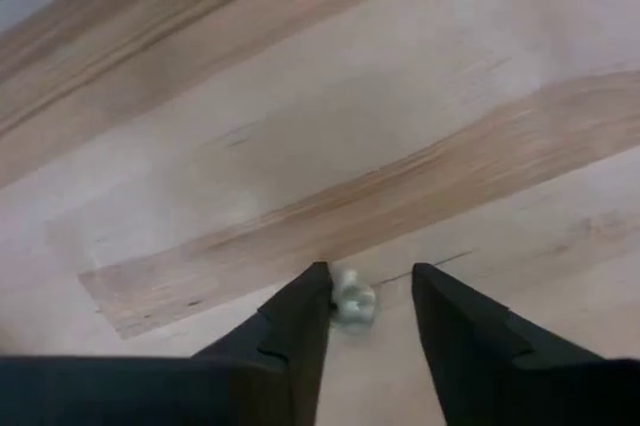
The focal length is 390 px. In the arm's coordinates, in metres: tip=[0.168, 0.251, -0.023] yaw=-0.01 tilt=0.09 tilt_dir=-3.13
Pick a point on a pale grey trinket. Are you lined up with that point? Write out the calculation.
Pale grey trinket: at (352, 299)
Where the gripper would land: (379, 282)
Error right in the picture ≈ -0.007 m
Error up in the picture ≈ 0.003 m
Picture right, in the arm's axes = (cos(yaw), sin(yaw)) = (cos(-0.01), sin(-0.01)) = (1.000, -0.010)
Picture up, in the arm's axes = (-sin(yaw), cos(yaw)) = (0.010, 1.000)
Move = error right × picture right + error up × picture up = -0.007 × (1.000, -0.010) + 0.003 × (0.010, 1.000) = (-0.007, 0.003) m
Target = tip + move = (0.168, 0.251) + (-0.007, 0.003) = (0.161, 0.254) m
Length of the move = √((-0.007)² + 0.003²) = 0.008 m
Lined up (within 0.02 m)? 0.008 < 0.02, so yes
